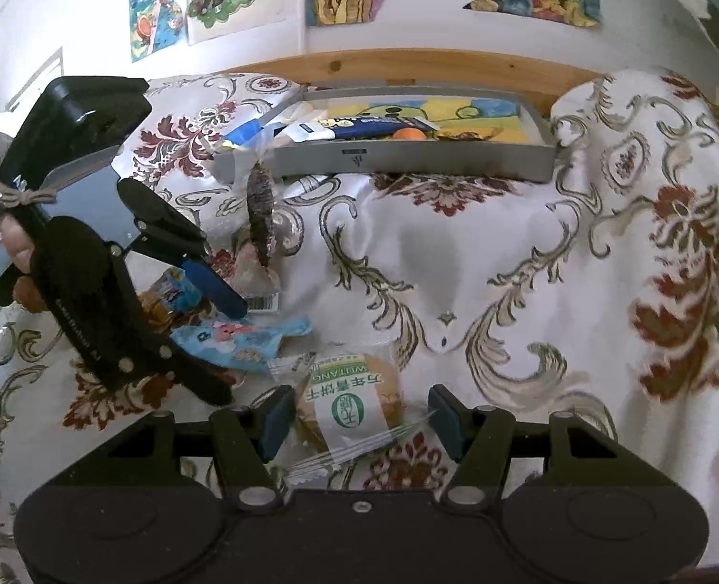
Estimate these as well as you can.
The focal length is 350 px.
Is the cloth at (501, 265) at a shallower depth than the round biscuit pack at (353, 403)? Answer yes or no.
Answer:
no
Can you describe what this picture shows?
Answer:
Several wrapped snacks lie on a pale cloth with a dark red floral and scroll pattern, and a grey tray with more items sits behind them. A black gripper is at the bottom edge, and another black gripper device reaches in from the left. Colourful pictures hang on the white wall at the back.
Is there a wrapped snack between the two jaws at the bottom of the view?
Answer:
Yes, a wrapped snack sits between the two jaws.
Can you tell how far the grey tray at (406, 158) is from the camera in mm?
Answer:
Its depth is about 297 millimetres.
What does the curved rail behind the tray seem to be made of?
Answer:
Light brown wood.
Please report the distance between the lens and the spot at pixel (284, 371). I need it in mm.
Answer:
The spot at pixel (284, 371) sits about 182 millimetres away.
